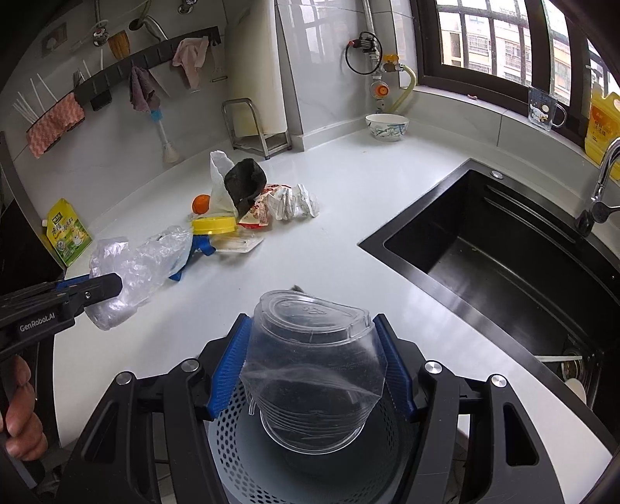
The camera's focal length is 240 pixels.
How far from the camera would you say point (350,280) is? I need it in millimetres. 267 mm
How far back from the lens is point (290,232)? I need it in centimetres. 34.0 cm
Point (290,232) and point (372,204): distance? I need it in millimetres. 137 mm
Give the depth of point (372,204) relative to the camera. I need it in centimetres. 36.0 cm
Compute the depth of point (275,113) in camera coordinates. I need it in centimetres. 42.9 cm
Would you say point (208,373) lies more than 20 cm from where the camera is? No
